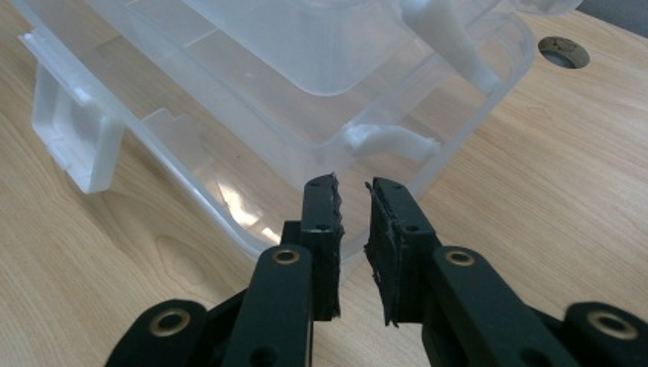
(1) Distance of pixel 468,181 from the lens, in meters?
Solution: 0.248
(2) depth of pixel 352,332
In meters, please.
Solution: 0.191
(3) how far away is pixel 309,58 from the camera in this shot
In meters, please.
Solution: 0.247
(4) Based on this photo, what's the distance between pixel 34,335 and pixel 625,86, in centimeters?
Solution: 49.2
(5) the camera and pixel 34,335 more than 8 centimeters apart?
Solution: yes
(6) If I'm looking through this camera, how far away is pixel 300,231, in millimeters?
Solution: 77
